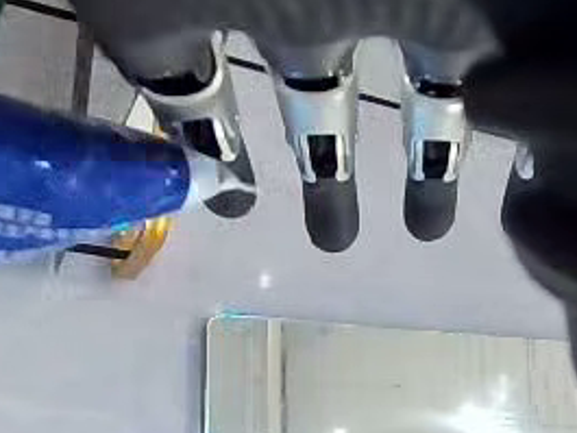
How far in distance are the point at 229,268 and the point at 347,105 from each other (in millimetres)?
323

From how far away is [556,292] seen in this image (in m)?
0.07

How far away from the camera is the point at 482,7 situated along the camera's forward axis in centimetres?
6.7

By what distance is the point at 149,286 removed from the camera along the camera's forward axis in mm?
466

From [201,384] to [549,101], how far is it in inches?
16.88

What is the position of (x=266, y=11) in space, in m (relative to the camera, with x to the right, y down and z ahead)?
(-0.002, -0.025, 0.090)

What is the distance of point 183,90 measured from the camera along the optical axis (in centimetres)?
13.6

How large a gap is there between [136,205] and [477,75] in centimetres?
7.5

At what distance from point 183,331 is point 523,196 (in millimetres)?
412

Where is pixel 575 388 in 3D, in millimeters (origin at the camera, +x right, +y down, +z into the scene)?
(273, 163, 584)

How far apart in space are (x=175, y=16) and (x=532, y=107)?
52 mm

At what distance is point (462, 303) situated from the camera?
0.57m

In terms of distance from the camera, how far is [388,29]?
8.5 cm

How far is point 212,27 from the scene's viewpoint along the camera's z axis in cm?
9.8

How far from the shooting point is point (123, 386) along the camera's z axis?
0.44 meters

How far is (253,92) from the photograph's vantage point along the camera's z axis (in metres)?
0.54

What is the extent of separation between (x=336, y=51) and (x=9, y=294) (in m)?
0.34

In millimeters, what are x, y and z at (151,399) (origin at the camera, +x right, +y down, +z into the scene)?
(-90, 122, 446)
